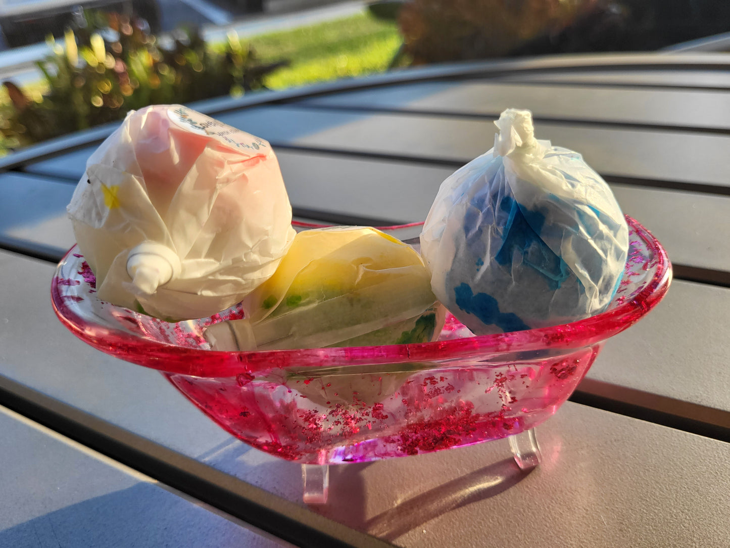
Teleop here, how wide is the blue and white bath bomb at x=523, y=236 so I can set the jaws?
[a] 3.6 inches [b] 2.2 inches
[b]

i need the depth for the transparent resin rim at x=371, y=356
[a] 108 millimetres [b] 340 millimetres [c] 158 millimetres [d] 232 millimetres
[d]

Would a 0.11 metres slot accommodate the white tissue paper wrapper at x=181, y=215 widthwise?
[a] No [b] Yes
[b]

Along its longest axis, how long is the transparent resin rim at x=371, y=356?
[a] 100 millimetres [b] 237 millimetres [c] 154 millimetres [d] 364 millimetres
[c]

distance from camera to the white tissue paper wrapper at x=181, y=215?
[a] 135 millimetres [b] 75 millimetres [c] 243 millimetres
[c]

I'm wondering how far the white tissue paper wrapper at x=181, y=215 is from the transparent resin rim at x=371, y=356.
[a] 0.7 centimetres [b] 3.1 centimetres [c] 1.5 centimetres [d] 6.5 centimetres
[d]

